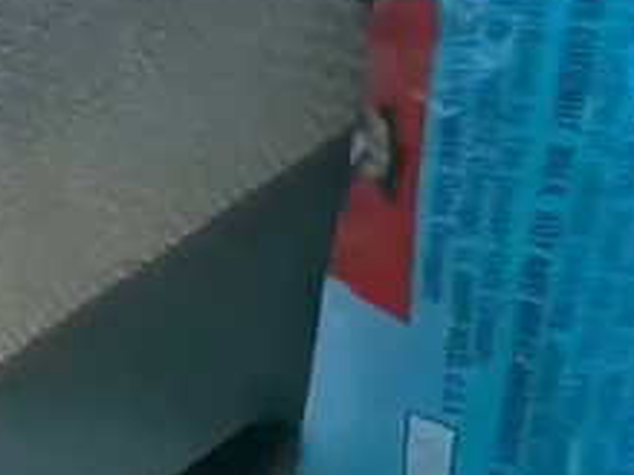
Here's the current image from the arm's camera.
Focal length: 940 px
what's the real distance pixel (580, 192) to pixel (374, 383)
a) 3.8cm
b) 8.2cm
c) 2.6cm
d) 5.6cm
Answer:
c)
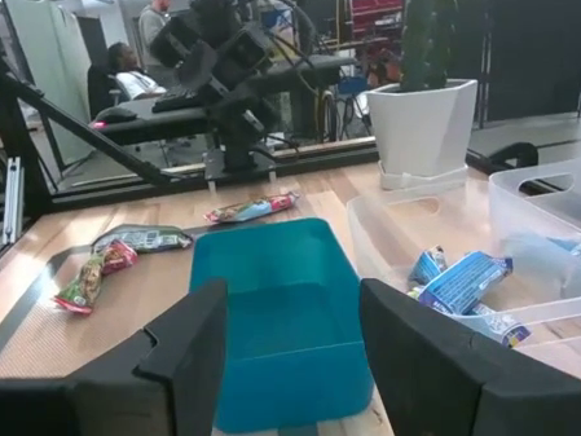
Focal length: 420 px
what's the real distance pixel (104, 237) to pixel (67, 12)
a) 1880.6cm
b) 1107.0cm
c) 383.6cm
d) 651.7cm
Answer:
c)
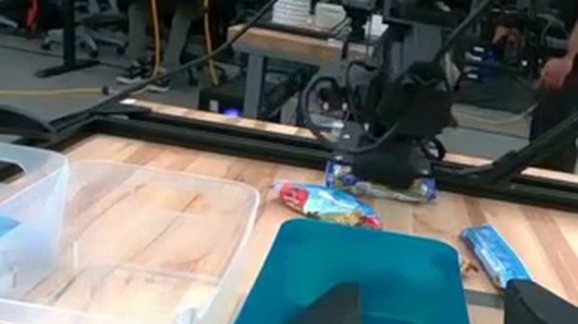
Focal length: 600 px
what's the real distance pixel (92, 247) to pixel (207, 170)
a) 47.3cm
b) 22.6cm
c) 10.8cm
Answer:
b)
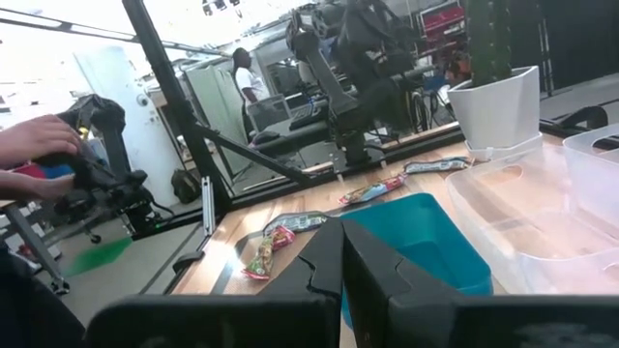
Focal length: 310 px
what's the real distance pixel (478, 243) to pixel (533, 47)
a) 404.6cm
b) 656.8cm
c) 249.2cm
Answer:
a)
